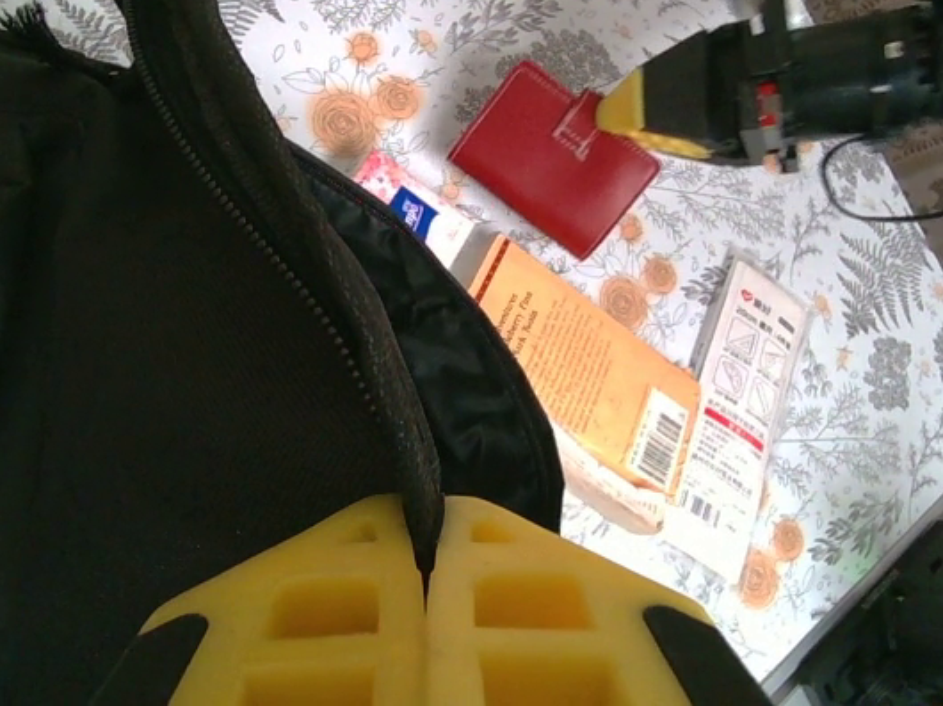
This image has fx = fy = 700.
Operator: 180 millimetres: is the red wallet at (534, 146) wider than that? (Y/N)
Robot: N
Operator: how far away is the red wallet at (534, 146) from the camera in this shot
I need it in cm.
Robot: Depth: 40.9 centimetres.
